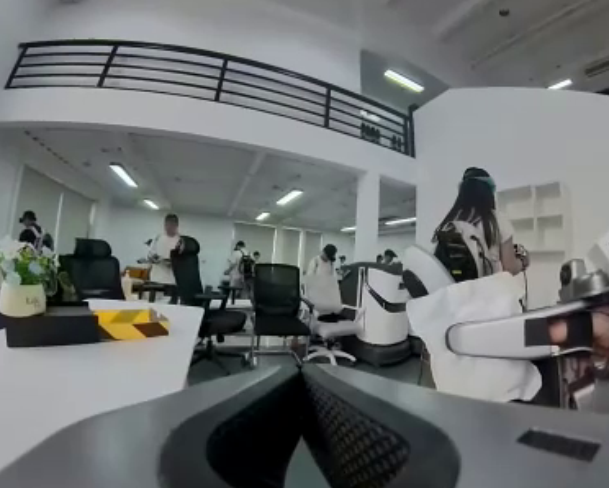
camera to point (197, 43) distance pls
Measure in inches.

103.1 in

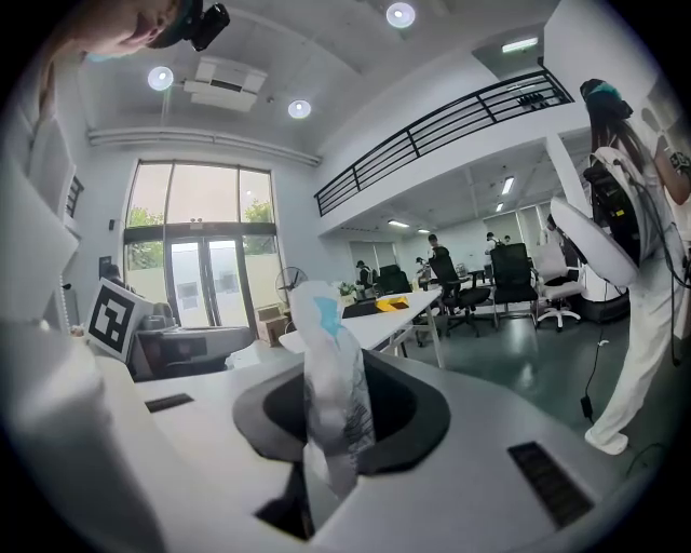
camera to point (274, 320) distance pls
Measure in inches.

114.0 in

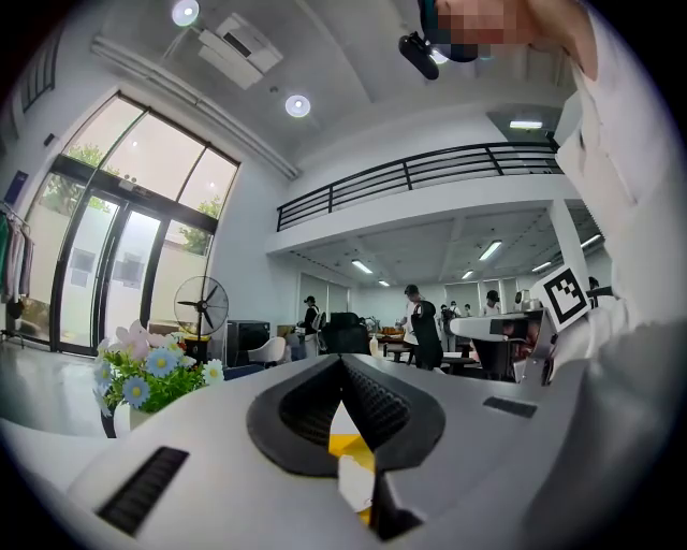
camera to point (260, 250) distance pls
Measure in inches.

130.1 in

